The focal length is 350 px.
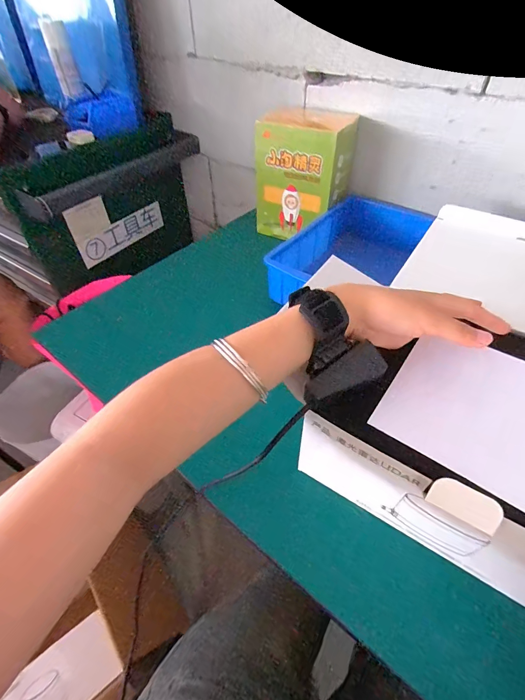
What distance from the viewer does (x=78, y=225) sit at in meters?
0.779

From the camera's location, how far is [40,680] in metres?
0.661

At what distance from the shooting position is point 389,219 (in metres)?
0.646

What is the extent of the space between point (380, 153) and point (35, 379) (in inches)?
43.24

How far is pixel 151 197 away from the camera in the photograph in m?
0.938

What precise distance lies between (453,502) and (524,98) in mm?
552

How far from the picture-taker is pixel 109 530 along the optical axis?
21.6 cm

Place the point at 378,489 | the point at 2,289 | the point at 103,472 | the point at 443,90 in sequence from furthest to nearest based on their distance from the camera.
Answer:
1. the point at 2,289
2. the point at 443,90
3. the point at 378,489
4. the point at 103,472

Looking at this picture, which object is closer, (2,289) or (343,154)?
(343,154)

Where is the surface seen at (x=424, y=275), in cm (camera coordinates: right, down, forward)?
(20.4, -9.3, 43.9)

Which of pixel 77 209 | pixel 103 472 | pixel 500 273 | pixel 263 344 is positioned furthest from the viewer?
pixel 77 209

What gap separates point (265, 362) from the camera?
0.910 ft

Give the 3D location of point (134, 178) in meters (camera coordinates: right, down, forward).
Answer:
(-0.317, -0.425, 0.860)

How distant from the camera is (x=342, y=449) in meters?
0.306

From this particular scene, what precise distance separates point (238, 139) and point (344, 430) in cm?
79.3

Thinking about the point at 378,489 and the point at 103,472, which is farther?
the point at 378,489

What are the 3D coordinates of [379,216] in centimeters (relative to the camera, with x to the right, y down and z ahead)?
(21.8, -24.8, 64.8)

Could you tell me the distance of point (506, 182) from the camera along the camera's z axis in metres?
0.543

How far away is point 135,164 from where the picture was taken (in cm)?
84.7

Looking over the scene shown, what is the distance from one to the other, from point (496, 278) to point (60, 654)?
1015 millimetres

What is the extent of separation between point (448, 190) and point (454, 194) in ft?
0.039

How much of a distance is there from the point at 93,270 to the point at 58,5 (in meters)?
0.820

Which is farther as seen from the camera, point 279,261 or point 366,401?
point 279,261
